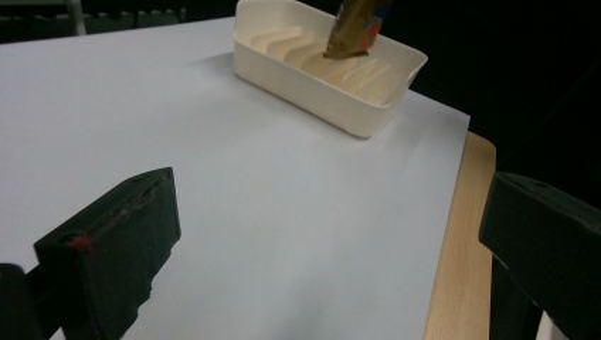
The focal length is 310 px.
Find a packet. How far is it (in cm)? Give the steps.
Position in the image: (345, 37)
Opposite edges: (336, 18), (375, 36)
Apparent size = √((375 - 336)² + (36 - 18)²) = 43 px
Physical size ≈ 4.9 cm
Distance from the camera = focal length · physical size / apparent size = 310 · 4.9 / 43 = 35.3 cm
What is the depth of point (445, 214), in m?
0.306
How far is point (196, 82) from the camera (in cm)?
38.1
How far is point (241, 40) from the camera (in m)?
0.405
